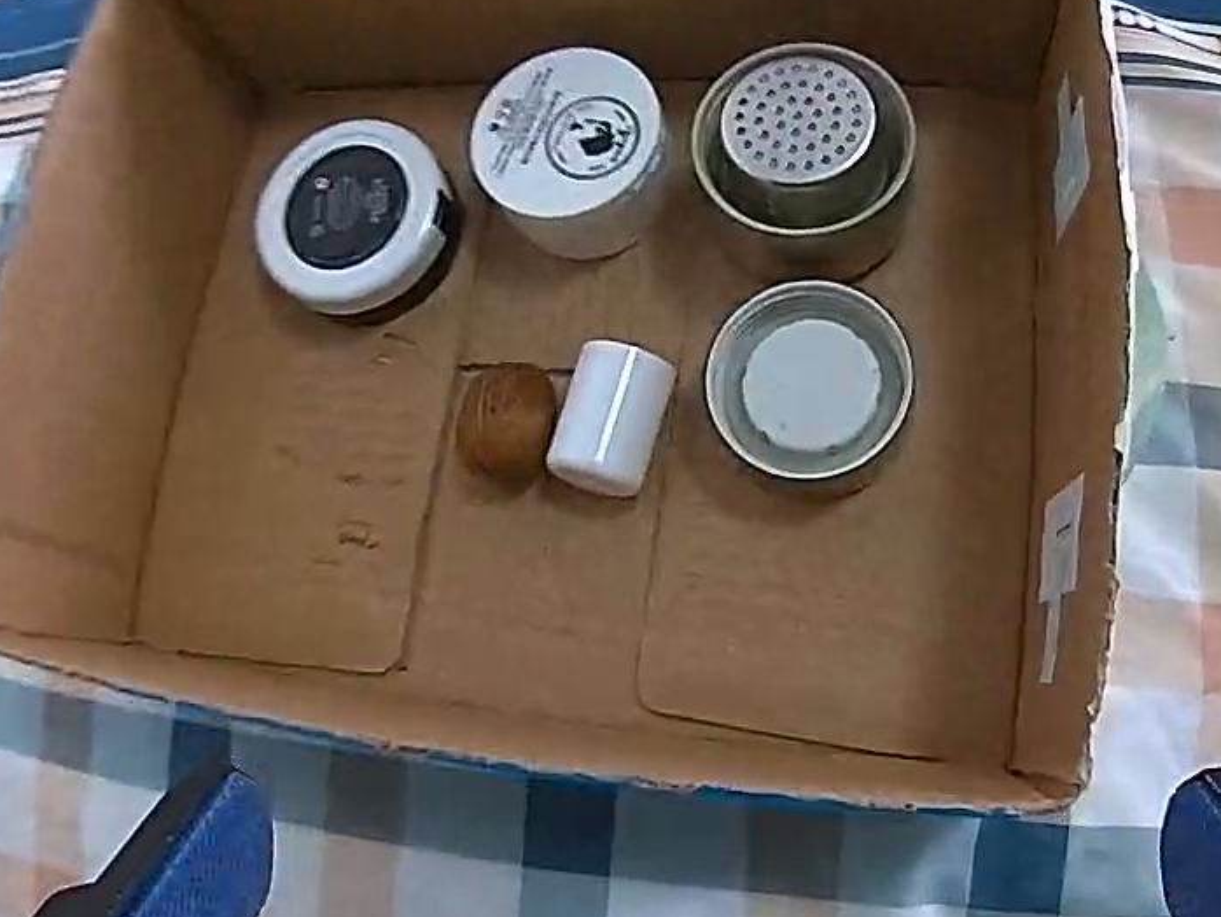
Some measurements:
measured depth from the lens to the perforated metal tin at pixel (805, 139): 12 in
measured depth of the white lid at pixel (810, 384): 13 in
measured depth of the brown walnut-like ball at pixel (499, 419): 14 in
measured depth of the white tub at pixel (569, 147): 14 in
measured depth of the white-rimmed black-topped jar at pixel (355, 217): 14 in
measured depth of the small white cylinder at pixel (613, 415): 13 in
